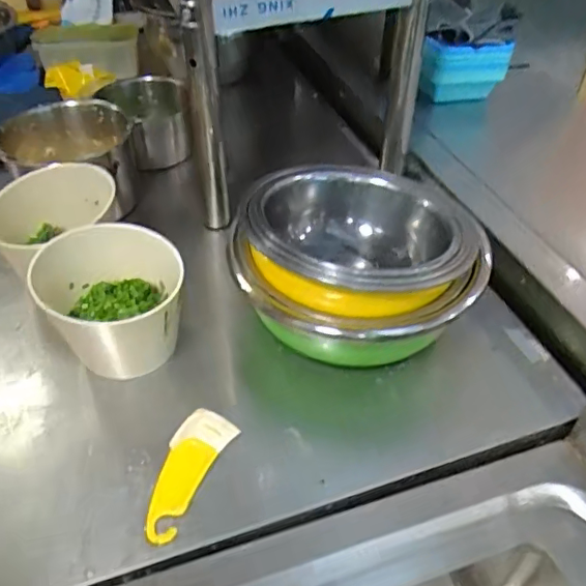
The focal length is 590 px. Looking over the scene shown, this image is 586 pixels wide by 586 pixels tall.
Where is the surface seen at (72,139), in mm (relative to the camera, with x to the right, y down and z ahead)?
(-312, -218, 829)

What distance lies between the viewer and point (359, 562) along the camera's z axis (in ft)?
1.616

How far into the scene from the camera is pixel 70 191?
69.8 centimetres

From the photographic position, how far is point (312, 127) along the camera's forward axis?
1.220 meters

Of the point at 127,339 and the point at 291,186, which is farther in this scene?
the point at 291,186

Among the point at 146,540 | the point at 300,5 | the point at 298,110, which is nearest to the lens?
the point at 146,540

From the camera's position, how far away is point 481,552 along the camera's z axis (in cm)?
50.4

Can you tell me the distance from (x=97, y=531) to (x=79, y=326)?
6.91 inches

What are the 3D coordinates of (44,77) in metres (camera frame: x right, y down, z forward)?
(-0.442, -0.383, 1.039)

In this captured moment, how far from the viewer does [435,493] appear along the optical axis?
1.750 feet

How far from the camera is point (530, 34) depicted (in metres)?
1.153

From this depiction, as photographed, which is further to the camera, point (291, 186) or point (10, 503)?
point (291, 186)

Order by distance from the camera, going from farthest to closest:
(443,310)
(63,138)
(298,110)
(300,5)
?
(298,110) → (63,138) → (300,5) → (443,310)

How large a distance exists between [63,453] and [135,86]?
0.602m

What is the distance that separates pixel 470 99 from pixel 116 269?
2.164 feet

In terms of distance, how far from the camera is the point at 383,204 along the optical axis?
0.667 metres

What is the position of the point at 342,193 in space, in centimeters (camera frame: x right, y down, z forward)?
(5.7, -11.5, 67.4)

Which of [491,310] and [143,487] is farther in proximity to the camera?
[491,310]

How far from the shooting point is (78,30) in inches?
40.55

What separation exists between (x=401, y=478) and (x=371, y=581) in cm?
9.4

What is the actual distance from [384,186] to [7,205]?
1.442ft

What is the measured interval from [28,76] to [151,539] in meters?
0.881

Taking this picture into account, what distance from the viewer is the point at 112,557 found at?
478mm
